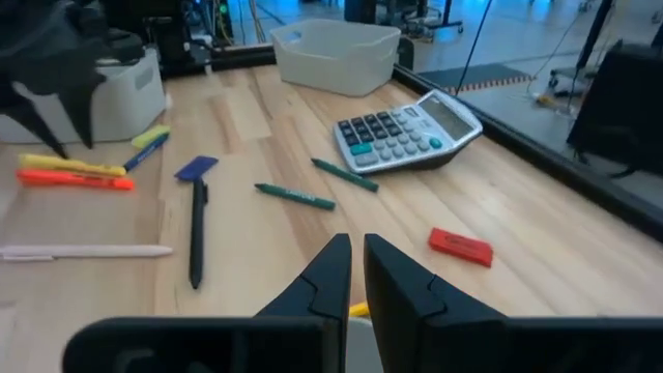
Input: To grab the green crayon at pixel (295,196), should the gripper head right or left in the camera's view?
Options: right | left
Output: left
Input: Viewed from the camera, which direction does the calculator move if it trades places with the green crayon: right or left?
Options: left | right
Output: left
